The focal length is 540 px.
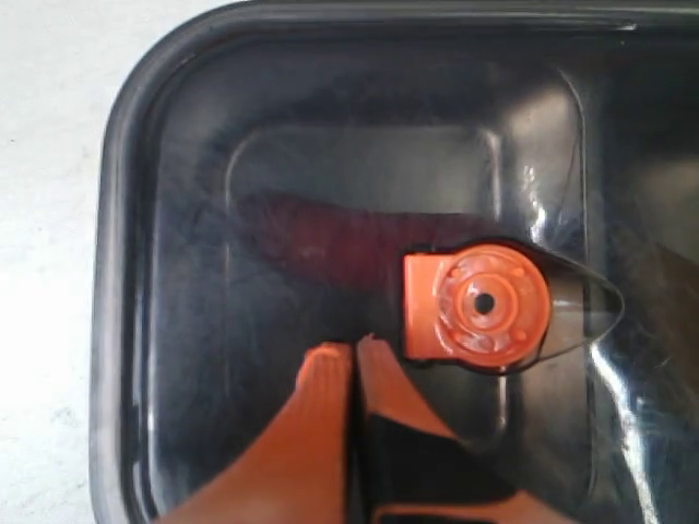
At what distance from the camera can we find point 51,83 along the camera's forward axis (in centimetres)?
19.6

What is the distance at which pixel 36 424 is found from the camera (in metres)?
0.192

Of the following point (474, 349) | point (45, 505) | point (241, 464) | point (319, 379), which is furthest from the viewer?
point (45, 505)

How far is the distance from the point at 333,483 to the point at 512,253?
8.7cm

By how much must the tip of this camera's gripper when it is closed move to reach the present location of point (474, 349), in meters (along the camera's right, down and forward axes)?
(0.030, -0.004, 0.015)

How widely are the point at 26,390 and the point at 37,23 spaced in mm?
131

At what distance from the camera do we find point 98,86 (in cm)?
19.7

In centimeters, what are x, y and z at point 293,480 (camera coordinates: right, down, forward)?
(-0.7, 3.0, 6.7)

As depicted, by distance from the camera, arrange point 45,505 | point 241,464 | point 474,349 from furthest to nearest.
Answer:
point 45,505 → point 474,349 → point 241,464

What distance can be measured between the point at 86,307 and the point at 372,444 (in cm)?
15.1

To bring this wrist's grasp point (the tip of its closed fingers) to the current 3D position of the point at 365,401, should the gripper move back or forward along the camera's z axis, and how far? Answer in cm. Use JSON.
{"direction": "back", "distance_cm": 2.9}

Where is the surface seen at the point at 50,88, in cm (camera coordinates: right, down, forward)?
(-10.7, -5.3, 19.6)

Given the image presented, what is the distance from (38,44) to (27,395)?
0.126 m

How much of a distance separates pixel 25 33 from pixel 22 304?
0.097 metres

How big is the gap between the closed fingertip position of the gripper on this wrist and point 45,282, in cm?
13.3

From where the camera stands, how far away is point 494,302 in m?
0.136

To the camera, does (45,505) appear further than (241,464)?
Yes

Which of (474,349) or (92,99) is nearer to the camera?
(474,349)

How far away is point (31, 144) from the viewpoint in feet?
0.639

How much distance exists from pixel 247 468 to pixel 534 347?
0.292 ft

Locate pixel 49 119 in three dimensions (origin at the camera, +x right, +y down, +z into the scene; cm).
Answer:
(-10.7, -4.2, 19.5)

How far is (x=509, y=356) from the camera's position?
0.135m

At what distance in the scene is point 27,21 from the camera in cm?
19.6

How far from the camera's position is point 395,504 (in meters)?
0.061

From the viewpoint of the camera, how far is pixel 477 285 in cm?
13.6

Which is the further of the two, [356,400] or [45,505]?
[45,505]

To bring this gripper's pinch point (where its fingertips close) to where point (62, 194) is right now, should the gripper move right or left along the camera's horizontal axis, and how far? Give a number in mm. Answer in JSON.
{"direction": "left", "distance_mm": 104}
